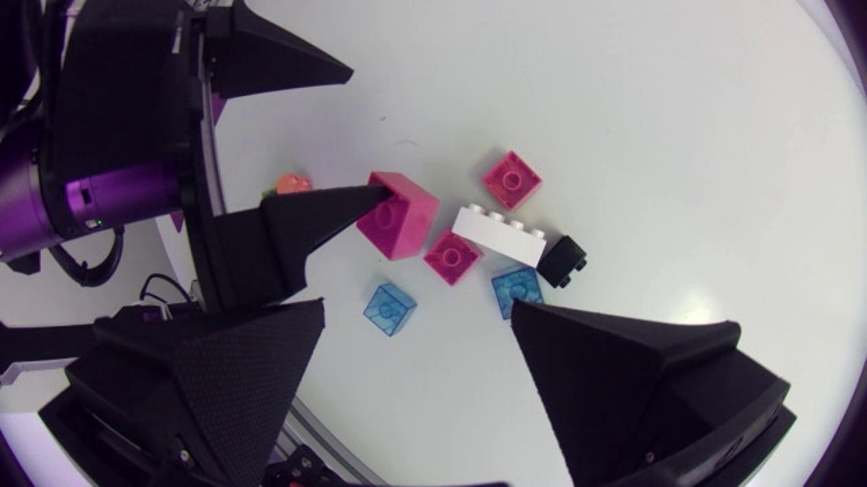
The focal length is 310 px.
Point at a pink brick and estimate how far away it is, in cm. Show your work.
Location: (396, 225)
Opposite edges: (380, 251), (408, 180)
Apparent size = √((408 − 380)² + (251 − 180)²) = 76 px
True size ≈ 3.6 cm
Depth = focal length × true size / apparent size = 310 × 3.6 / 76 = 14.7 cm
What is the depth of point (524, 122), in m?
0.222
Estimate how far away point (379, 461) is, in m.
0.265
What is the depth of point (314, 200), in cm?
10.2
